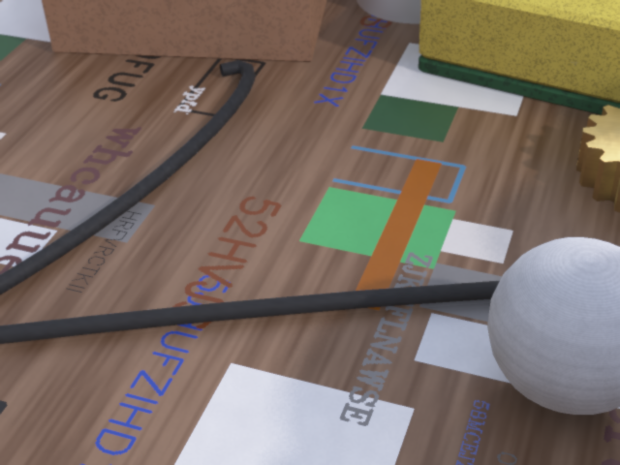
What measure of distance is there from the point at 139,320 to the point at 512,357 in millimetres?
102

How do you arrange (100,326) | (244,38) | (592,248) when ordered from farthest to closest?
1. (244,38)
2. (100,326)
3. (592,248)

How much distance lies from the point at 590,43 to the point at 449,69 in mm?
55

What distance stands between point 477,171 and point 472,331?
0.243 ft

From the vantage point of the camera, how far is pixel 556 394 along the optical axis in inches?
8.83

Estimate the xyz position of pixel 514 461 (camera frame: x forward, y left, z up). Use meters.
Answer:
(0.233, -0.049, -0.055)

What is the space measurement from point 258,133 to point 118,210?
2.47 inches

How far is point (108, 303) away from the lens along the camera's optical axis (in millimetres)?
280

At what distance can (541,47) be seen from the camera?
13.44 inches

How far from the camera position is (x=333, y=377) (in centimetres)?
25.5

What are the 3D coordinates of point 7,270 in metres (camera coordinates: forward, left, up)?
(0.285, 0.088, -0.011)

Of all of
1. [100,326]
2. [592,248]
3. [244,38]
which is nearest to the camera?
[592,248]

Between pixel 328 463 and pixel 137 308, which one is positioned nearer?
pixel 328 463

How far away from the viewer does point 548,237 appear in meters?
0.30

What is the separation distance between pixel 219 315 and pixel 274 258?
1.23 inches

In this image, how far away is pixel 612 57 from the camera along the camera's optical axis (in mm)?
330

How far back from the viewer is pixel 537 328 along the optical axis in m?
0.22

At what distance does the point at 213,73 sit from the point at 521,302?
19.1 cm

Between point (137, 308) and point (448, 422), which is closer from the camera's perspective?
point (448, 422)

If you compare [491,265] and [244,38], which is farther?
[244,38]

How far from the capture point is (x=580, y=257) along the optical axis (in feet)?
0.74

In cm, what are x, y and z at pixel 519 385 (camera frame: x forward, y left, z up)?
(23.1, -5.0, -3.6)

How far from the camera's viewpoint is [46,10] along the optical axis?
381 millimetres
